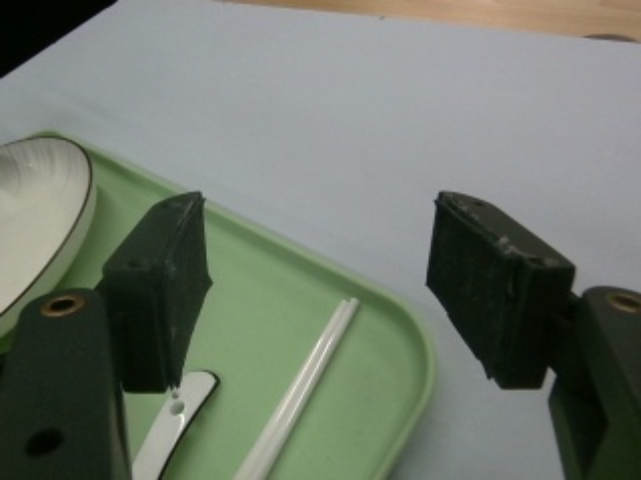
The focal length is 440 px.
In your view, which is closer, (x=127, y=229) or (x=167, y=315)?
(x=167, y=315)

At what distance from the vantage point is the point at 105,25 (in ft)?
1.736

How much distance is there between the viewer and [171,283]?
7.5 cm

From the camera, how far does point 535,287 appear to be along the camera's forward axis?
78 millimetres

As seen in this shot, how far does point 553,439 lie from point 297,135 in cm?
21.0

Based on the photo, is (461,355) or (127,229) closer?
(461,355)

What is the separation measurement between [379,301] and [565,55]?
20.2 centimetres

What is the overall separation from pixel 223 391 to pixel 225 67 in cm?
28.7

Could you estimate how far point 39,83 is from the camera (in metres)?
0.463

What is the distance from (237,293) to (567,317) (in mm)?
154

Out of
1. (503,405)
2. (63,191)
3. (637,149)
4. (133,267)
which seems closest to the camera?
(133,267)

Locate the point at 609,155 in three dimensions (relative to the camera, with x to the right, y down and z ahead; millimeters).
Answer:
(136, -40, 211)

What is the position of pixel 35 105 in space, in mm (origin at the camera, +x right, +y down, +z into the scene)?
(-294, -139, 428)

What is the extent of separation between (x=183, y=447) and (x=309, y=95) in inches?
9.28

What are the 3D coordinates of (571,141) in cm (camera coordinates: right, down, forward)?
(12.4, -4.9, 22.2)

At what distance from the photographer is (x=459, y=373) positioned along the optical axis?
0.164 meters

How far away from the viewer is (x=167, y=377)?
2.96 inches

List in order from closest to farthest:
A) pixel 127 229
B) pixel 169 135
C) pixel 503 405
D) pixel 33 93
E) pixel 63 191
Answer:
1. pixel 503 405
2. pixel 127 229
3. pixel 63 191
4. pixel 169 135
5. pixel 33 93

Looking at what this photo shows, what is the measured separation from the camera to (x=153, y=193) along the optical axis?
0.271m

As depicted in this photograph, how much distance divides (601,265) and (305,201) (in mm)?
139

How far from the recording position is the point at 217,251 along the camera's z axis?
9.02 inches

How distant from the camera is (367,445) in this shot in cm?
15.2

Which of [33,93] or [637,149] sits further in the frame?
[33,93]
